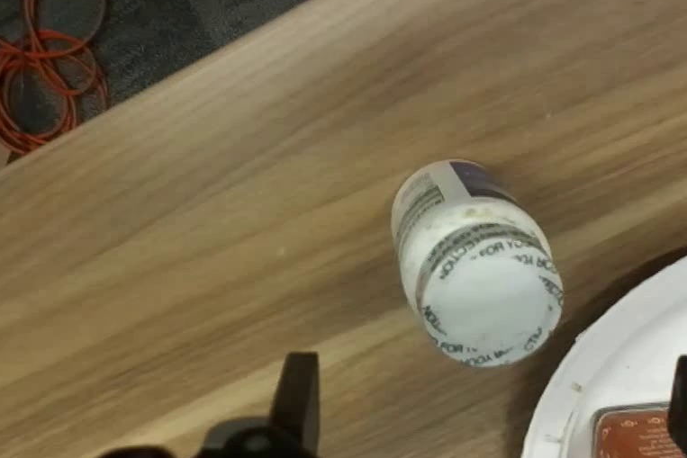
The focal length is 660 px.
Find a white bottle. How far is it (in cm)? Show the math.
Location: (475, 263)
Edge pixels: (403, 286), (545, 237)
Size in the image = √((545 - 403)² + (286 - 237)²) = 150 px
Physical size ≈ 4.3 cm
Distance = focal length × physical size / size in the image = 660 × 4.3 / 150 = 18.9 cm
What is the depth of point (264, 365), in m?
0.282
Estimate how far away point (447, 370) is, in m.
0.286
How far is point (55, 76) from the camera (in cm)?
121.7
